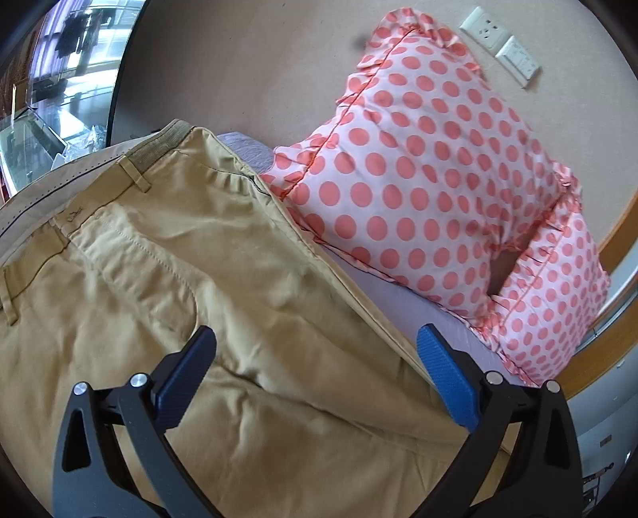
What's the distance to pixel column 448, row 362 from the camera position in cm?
7.7 centimetres
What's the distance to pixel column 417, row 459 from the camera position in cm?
15.7 centimetres
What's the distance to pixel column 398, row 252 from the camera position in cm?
29.8 centimetres
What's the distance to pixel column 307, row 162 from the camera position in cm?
30.3 centimetres
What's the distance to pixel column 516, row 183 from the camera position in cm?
29.0 centimetres
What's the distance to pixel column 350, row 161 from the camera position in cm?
27.6 centimetres
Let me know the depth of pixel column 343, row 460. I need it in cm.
13.7 centimetres
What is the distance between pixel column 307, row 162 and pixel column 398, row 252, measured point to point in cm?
16.5 centimetres
